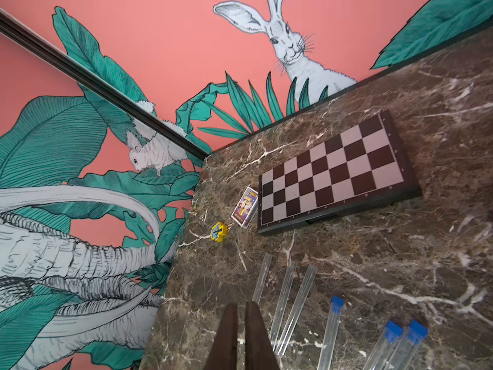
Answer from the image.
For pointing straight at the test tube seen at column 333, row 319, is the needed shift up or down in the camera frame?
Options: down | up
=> down
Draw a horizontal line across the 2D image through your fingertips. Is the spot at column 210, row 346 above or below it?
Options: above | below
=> below
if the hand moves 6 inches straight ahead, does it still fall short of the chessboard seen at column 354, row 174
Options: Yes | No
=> Yes
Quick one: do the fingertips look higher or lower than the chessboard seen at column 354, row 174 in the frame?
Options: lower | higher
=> lower
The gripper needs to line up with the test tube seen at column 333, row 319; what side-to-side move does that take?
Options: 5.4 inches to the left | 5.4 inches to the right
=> 5.4 inches to the right
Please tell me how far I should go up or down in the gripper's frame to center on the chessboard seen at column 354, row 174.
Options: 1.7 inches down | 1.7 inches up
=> 1.7 inches down
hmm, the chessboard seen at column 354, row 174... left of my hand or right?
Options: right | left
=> right
